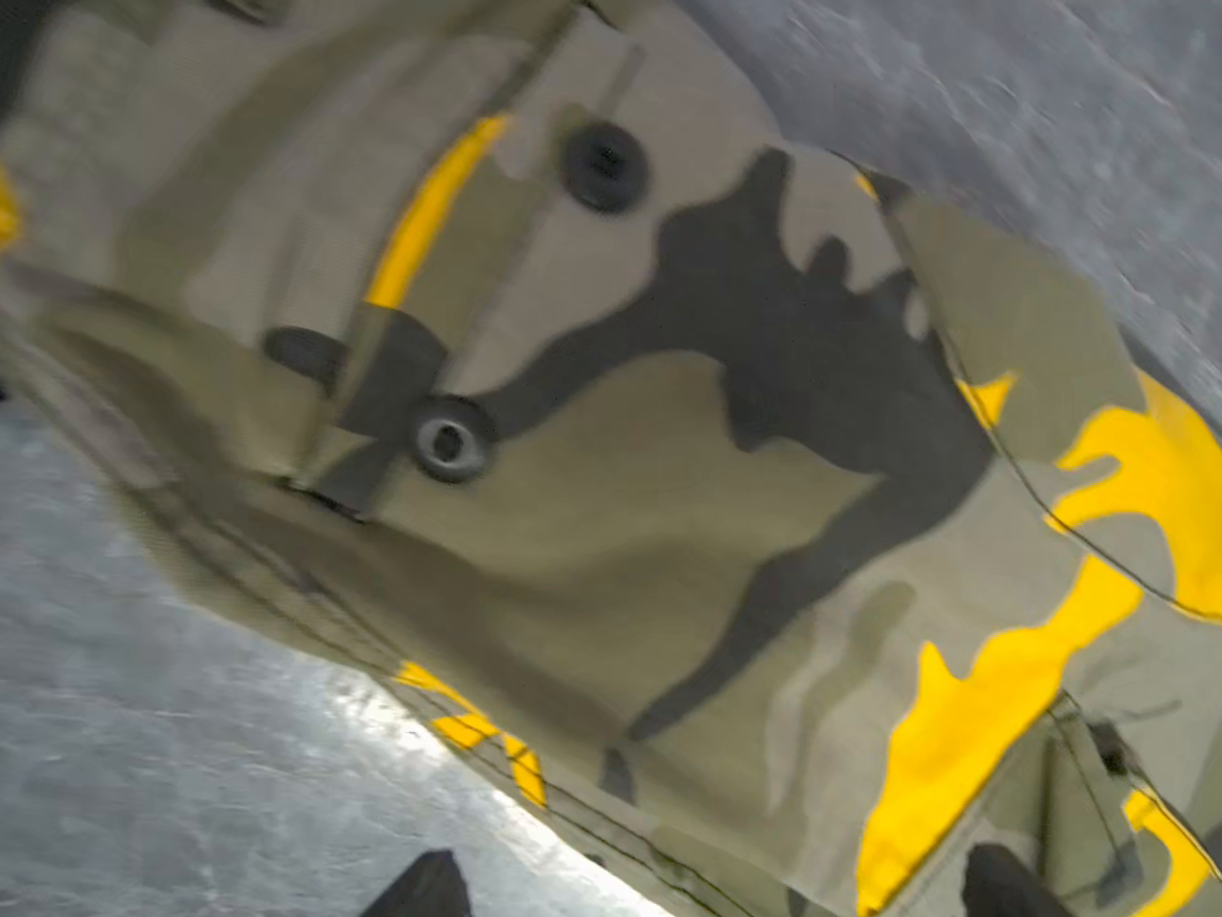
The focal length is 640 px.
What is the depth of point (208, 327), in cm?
14.1
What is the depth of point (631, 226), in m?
0.156
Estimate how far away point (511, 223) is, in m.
0.149
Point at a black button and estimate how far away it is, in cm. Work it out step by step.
Location: (603, 157)
Opposite edges: (563, 167), (647, 167)
Span in pixels = 647 - 563 = 84 px
True span: about 2.0 cm
Distance = focal length * true span / span in pixels = 640 * 2.0 / 84 = 15.2 cm
